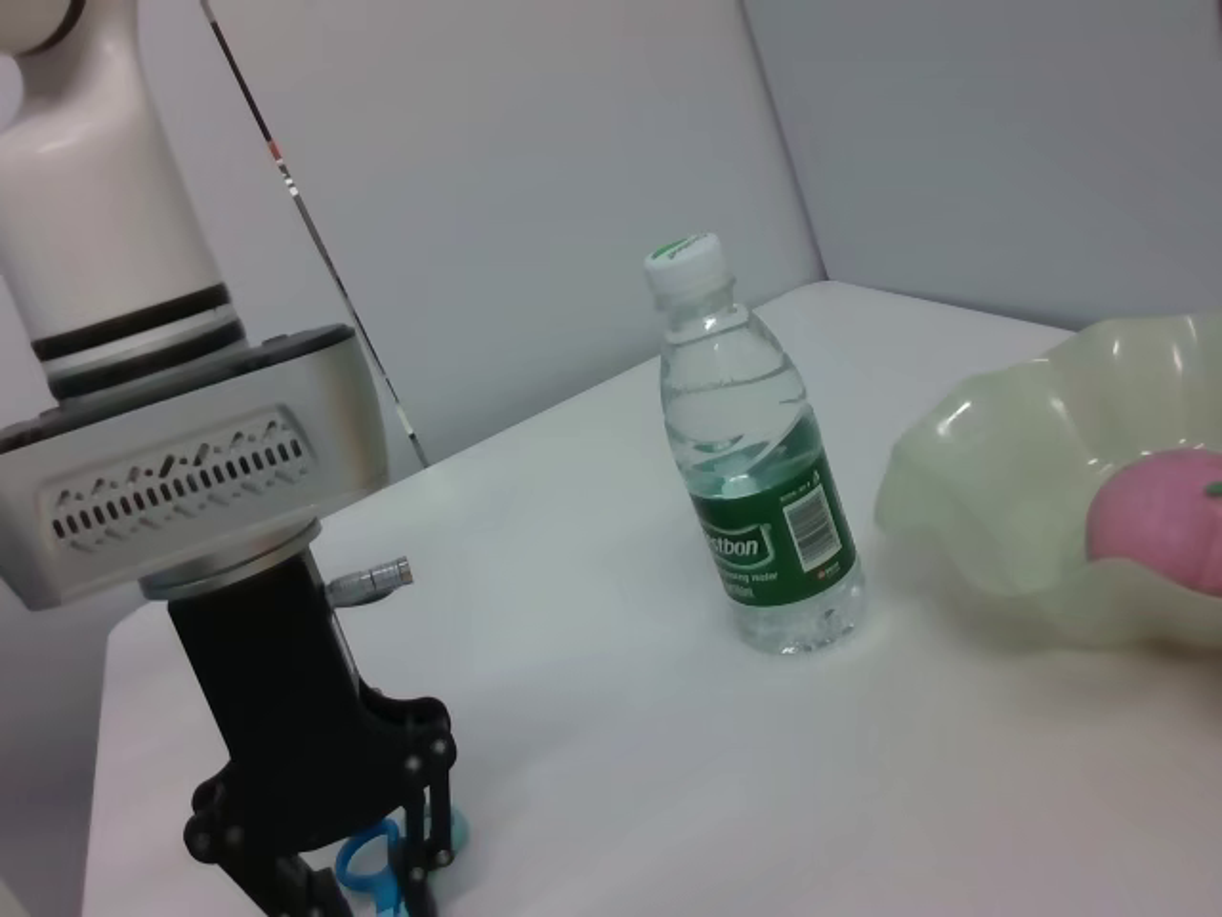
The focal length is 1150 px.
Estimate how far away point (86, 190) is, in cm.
31.7
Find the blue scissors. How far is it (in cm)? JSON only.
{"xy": [384, 877], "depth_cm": 45.1}
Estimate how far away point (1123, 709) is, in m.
0.402
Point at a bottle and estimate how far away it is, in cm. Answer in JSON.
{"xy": [755, 461], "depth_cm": 45.5}
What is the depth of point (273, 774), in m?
0.364
